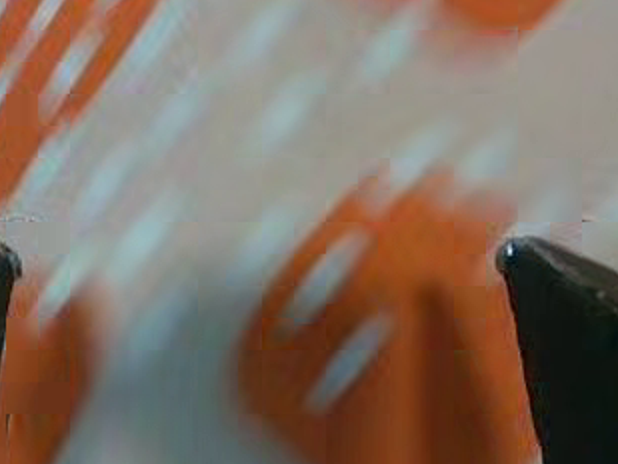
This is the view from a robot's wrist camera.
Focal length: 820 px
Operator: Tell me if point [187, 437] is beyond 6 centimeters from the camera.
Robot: yes
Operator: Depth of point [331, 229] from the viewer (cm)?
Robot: 14.5
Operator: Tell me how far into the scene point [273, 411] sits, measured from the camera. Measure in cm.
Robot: 14.3
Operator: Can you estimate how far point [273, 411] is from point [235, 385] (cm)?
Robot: 0.8
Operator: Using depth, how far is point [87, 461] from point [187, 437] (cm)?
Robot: 2.0
